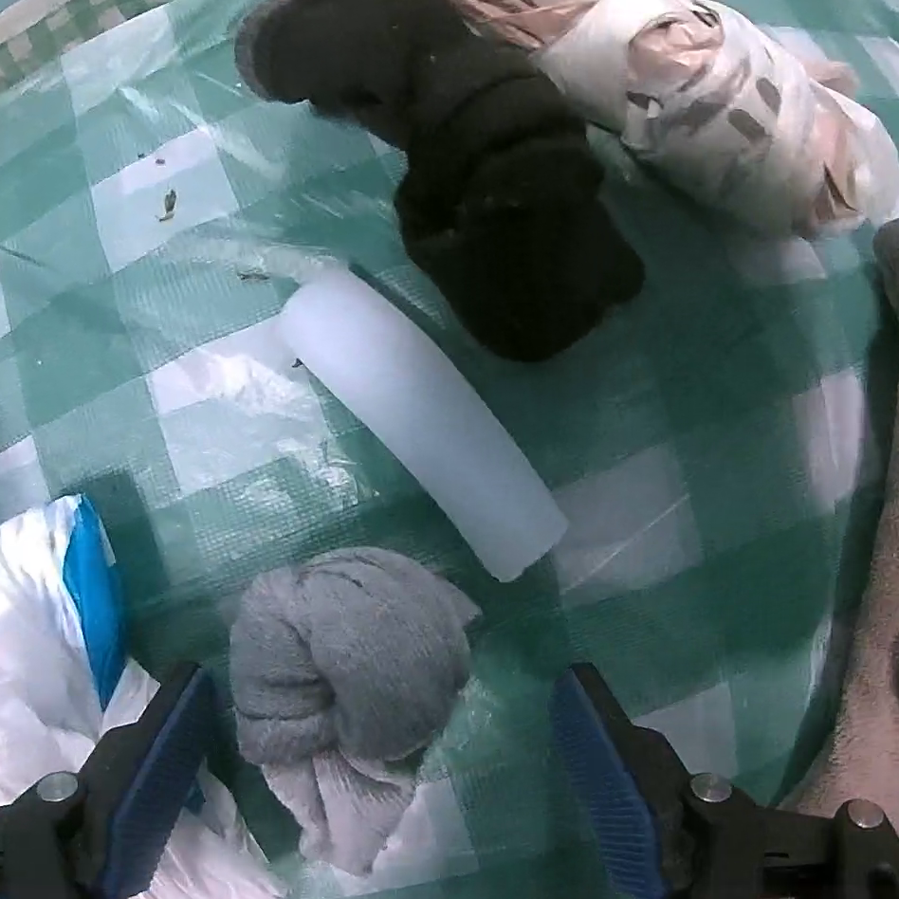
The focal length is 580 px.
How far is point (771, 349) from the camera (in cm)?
11.3
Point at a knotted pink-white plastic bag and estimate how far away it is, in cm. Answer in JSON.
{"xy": [718, 96], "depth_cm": 6.9}
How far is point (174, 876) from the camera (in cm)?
9.1
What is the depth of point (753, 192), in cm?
8.1
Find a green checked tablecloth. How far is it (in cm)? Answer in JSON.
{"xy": [26, 257], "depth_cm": 12.3}
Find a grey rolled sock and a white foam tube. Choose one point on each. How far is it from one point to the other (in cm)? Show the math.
Grey rolled sock: at (353, 646), depth ~ 9.0 cm
White foam tube: at (424, 409), depth ~ 10.8 cm
Gap across the image ~ 4.3 cm
Depth gap = 10.8 - 9.0 = 1.8 cm
Straight-line distance = sqrt(gap across the image**2 + depth gap**2) = sqrt(4.3**2 + 1.8**2) = 4.7 cm
